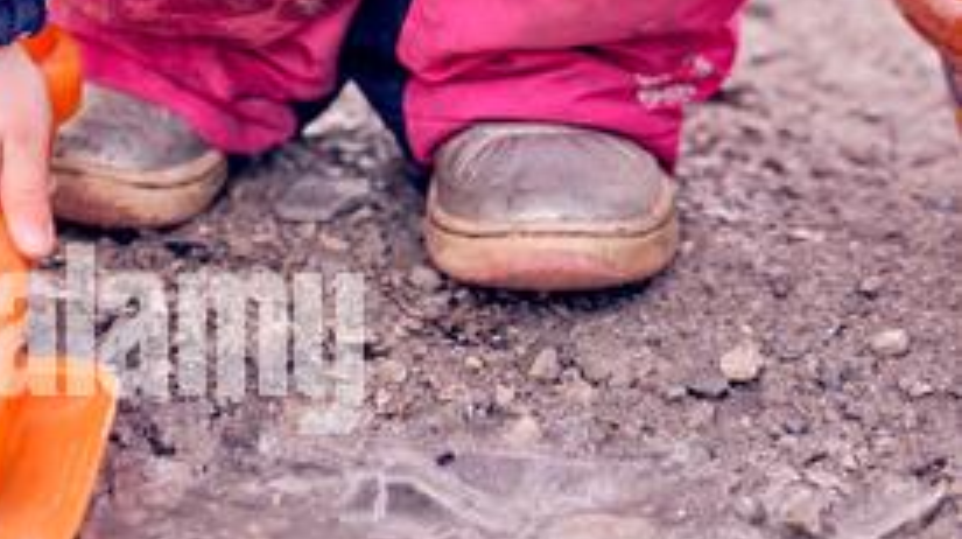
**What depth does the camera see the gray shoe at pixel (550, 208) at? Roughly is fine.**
approximately 40 in

